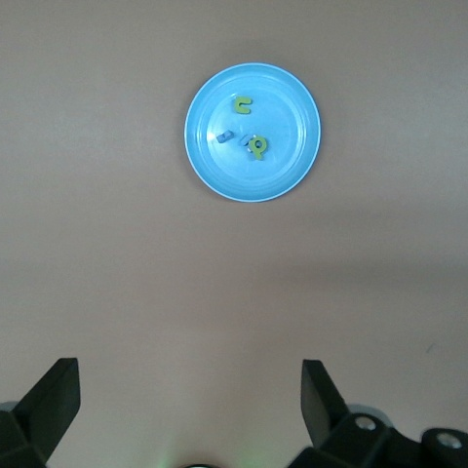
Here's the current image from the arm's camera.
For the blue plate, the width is 0.199 metres.
